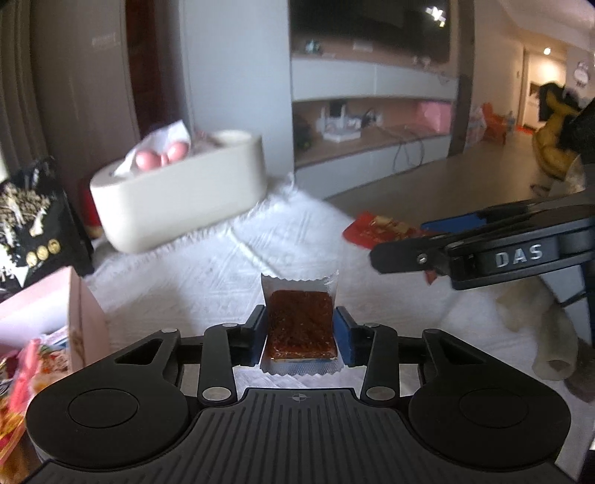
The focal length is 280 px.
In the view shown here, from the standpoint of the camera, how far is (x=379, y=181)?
1681 millimetres

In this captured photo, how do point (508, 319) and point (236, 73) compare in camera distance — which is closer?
point (508, 319)

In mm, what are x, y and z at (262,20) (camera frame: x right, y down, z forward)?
(-135, -856, 802)

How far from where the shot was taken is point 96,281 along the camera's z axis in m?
0.265

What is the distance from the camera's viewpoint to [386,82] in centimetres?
132.2

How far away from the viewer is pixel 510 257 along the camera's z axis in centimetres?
8.9

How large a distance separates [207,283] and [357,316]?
147 mm

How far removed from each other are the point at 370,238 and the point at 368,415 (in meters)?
0.142

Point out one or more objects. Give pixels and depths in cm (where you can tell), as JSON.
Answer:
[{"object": "dark red snack slab", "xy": [300, 323], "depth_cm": 14.0}, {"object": "black-and-gold bag", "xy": [30, 223]}, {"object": "white cloth", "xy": [208, 276], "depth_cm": 27.3}, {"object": "cream oval container", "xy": [179, 197], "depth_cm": 30.1}, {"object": "pink box", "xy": [56, 309]}]

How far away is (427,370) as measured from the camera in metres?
0.077

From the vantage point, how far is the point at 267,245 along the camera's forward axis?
0.311 m

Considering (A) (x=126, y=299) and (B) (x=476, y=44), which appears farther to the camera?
(B) (x=476, y=44)

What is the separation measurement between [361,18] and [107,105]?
4.509 ft

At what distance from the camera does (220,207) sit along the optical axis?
34.0cm

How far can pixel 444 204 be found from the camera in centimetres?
146.9

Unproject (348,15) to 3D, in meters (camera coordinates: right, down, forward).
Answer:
(0.270, -1.233, 1.097)

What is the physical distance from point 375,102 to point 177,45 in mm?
1426

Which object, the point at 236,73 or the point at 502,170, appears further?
the point at 502,170
